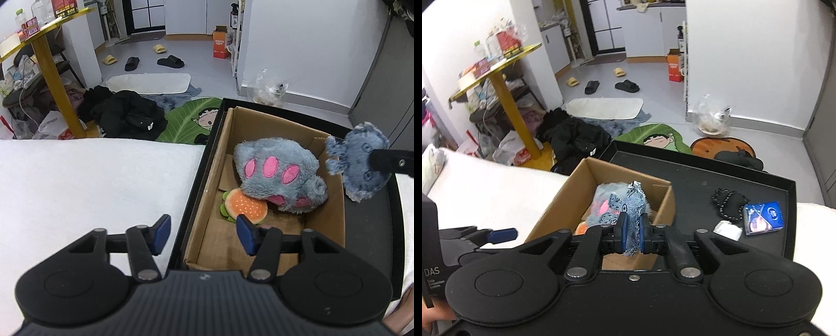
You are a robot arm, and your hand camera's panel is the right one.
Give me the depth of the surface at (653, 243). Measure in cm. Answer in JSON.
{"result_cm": 9.4}
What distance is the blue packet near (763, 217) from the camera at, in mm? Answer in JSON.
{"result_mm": 268}
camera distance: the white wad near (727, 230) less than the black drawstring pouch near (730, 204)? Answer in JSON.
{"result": true}
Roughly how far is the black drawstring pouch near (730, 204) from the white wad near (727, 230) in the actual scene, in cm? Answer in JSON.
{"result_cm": 6.1}
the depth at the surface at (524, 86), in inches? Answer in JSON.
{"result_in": 43.8}
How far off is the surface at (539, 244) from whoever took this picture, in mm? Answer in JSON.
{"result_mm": 76}
